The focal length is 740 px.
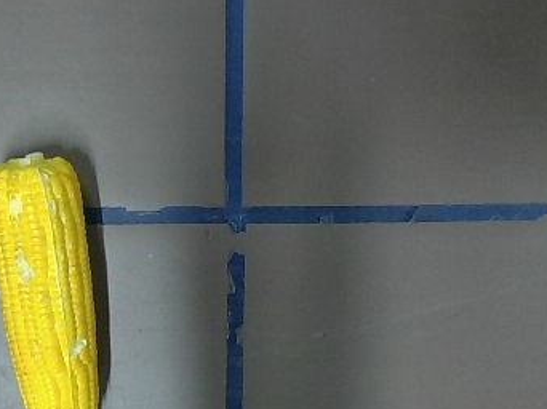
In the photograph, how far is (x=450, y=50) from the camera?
0.429 m

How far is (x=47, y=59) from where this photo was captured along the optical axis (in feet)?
1.306

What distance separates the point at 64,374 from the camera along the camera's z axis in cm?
37.9

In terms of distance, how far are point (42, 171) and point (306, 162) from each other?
148mm

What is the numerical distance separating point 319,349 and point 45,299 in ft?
0.547

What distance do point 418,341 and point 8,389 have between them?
0.806 ft

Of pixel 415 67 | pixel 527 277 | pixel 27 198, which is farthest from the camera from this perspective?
pixel 527 277

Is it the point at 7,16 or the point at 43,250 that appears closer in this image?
the point at 43,250

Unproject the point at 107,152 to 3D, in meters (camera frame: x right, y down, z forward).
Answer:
(-0.093, -0.029, 0.410)

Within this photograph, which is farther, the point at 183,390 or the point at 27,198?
the point at 183,390

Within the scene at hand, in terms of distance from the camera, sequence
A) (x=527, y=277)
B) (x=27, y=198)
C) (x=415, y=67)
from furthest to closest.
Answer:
(x=527, y=277) → (x=415, y=67) → (x=27, y=198)

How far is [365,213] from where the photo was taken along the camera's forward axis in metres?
0.436

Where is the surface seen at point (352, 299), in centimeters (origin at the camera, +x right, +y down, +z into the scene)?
(4.6, 5.6, 44.3)

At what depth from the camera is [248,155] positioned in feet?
1.383

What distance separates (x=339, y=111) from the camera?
16.74 inches

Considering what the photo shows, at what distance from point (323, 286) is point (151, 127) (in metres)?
0.137

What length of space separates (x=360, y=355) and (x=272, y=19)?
20.1 cm

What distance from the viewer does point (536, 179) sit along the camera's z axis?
448mm

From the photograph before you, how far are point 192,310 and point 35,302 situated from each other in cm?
9.8

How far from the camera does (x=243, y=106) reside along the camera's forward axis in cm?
41.7

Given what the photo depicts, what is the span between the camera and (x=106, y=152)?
41.0 centimetres

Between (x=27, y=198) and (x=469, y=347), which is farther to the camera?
(x=469, y=347)

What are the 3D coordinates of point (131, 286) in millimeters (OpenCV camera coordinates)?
(-82, 48, 423)
